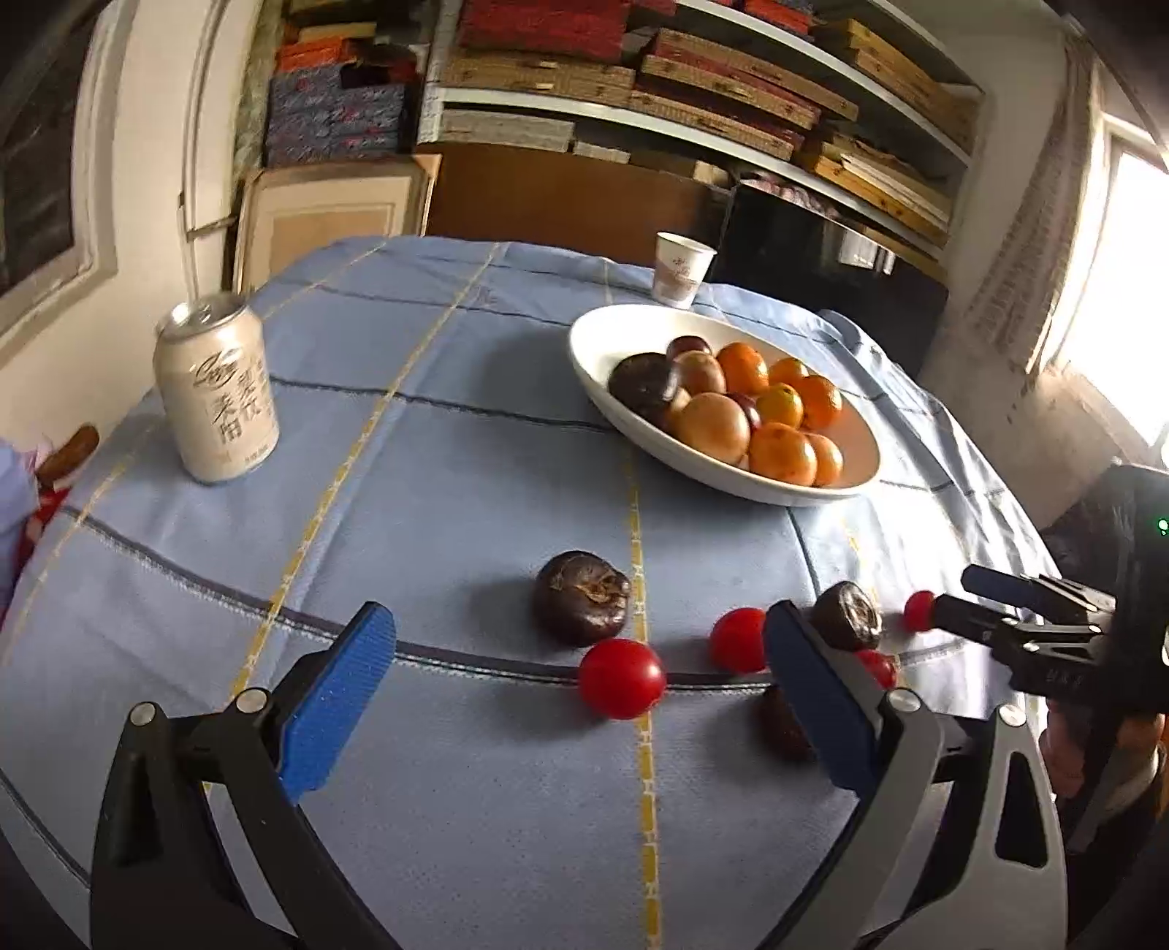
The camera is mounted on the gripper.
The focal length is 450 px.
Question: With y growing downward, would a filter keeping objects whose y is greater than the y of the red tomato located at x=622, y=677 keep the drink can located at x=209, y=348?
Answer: no

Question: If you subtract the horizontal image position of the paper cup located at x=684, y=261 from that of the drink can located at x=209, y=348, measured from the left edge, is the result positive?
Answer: no

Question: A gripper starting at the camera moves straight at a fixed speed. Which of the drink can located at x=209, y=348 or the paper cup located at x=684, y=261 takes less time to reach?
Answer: the drink can

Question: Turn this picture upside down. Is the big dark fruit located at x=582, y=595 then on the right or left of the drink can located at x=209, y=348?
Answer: left

